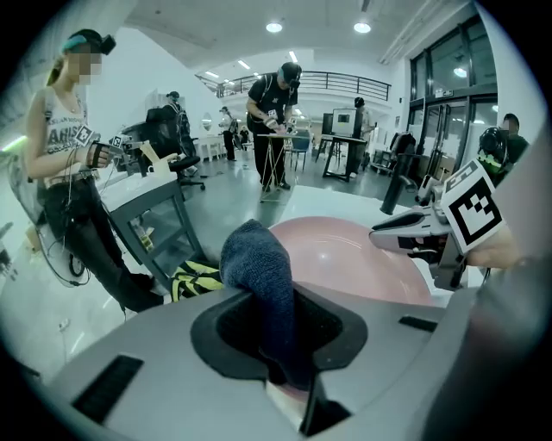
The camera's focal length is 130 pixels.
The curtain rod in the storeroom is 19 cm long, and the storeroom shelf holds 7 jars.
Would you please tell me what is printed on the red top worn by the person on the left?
The top worn by the person on the left is actually light grey or white rather than red, and it has dark lettering on it.
What's the depth to the point at <235, 154>?
379.1 cm
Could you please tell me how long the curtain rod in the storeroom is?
The curtain rod in the storeroom is 19 cm long.
camera to the cloth at pixel <259, 267> distance pls
9.2 cm
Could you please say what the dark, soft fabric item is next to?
The dark fabric item is next to the large round basin.
i need the depth for the point at <260, 284>
8.5 cm
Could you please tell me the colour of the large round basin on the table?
It is pink.
Is it more than 300 cm from the camera to the point at <192, 149>? True or false?
False
